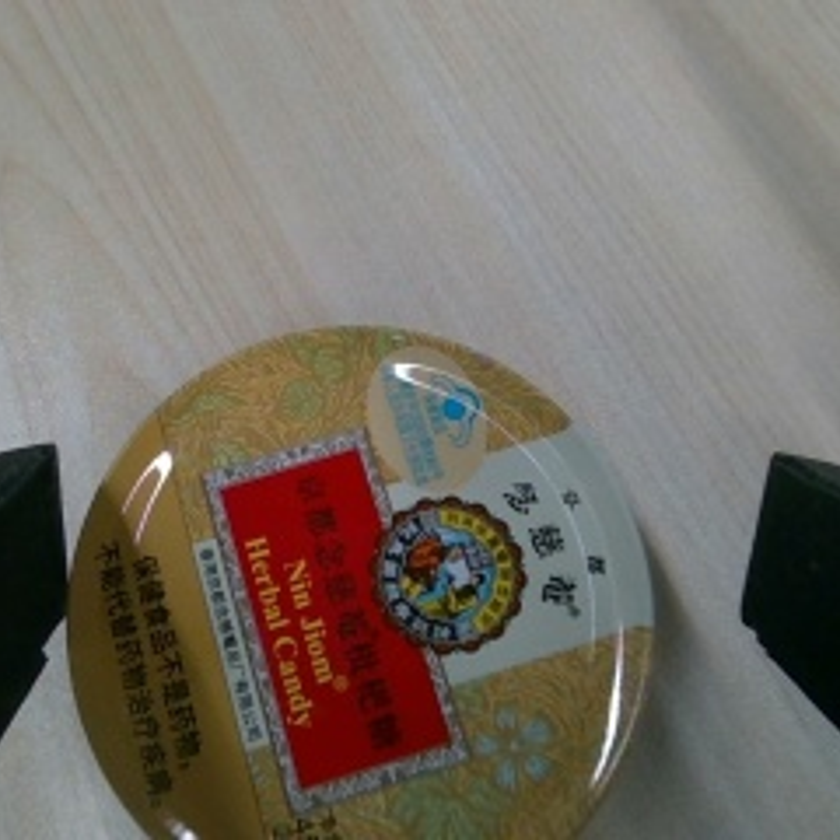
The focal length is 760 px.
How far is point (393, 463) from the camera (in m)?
0.093
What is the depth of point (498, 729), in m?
0.085
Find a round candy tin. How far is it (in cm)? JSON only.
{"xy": [362, 607], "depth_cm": 8.9}
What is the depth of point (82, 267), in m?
0.129
